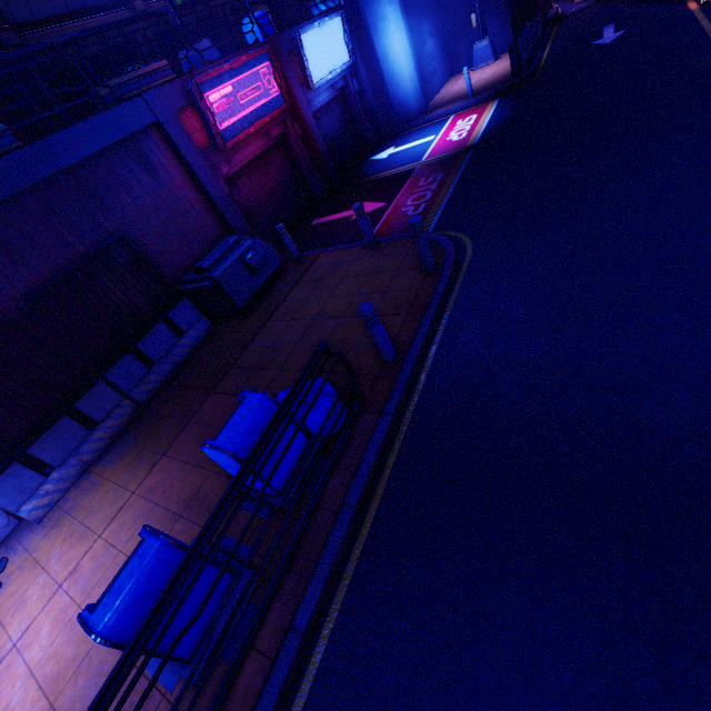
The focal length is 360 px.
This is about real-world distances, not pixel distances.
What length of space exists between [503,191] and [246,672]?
31.1 feet

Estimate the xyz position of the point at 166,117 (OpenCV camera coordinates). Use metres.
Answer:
(-4.45, -5.59, 8.34)

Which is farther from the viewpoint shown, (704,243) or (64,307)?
(64,307)

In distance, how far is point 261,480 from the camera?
13.7 ft

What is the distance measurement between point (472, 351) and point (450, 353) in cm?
33

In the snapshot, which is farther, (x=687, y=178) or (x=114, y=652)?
(x=687, y=178)

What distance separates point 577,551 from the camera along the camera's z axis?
122 inches

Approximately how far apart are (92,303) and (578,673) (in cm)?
932

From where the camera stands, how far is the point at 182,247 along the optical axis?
29.8 feet

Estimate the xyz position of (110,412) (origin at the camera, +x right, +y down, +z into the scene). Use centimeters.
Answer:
(-502, 117, 729)

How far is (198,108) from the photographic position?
884 centimetres

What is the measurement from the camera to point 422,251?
647 centimetres

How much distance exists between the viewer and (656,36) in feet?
37.1

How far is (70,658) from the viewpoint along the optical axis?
4195 mm

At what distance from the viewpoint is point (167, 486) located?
562 centimetres

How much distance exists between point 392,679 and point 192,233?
32.0 ft

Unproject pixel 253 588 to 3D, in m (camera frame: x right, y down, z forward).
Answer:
(-1.01, 2.31, 3.54)

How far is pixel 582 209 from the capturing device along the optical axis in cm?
653

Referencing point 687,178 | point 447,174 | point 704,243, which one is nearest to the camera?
point 704,243

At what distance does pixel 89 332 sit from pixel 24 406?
1.74 metres

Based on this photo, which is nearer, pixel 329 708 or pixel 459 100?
pixel 329 708

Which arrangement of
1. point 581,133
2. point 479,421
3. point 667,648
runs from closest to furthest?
point 667,648 < point 479,421 < point 581,133

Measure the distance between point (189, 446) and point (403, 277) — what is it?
16.4 ft
